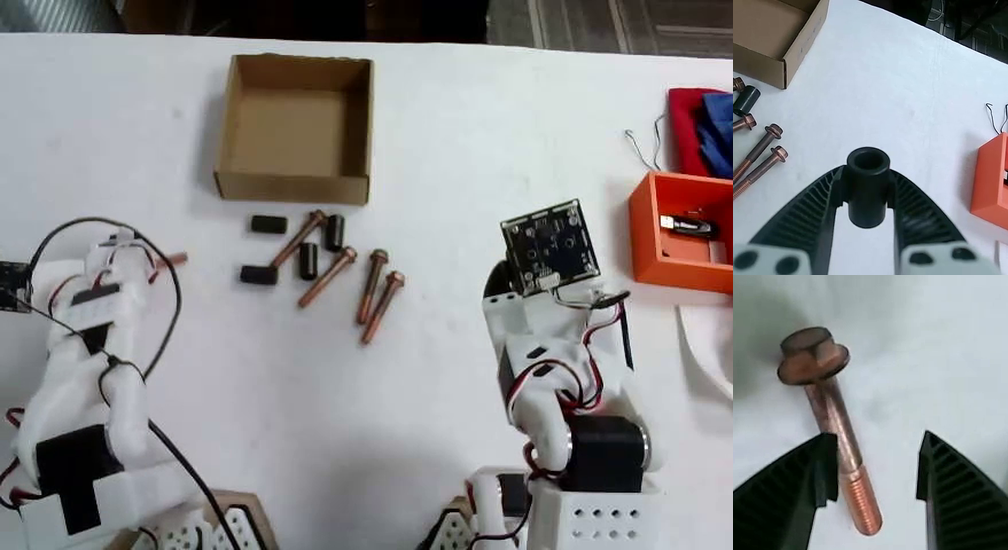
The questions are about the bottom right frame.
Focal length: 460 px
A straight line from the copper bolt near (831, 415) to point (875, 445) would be 0.026 m long.
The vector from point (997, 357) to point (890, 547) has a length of 0.093 m.
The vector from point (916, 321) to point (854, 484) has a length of 0.063 m.
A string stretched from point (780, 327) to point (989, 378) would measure 0.103 m.
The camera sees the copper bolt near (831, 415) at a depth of 0.148 m.
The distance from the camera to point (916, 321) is 0.168 m.
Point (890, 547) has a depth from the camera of 0.182 m.
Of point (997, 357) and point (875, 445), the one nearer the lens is point (875, 445).
